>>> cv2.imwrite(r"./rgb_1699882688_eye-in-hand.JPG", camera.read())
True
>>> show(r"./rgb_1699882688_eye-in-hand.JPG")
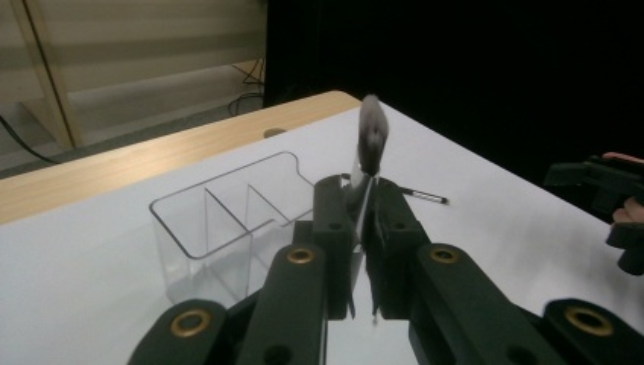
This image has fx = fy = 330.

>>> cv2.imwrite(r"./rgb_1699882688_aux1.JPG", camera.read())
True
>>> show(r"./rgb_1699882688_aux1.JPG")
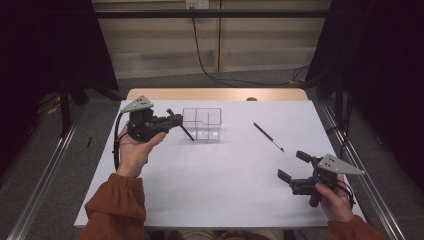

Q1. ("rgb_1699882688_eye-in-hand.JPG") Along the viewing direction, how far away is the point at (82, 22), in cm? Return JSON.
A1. {"answer_cm": 114}

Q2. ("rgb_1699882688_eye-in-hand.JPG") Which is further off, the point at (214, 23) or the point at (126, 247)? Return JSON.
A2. {"answer": "point at (214, 23)"}

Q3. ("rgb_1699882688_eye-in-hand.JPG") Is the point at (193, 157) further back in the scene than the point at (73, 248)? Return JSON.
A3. {"answer": true}

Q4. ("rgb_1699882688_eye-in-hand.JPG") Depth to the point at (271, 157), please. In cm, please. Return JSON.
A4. {"answer_cm": 29}

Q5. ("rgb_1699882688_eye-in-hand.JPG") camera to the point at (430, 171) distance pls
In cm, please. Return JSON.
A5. {"answer_cm": 51}

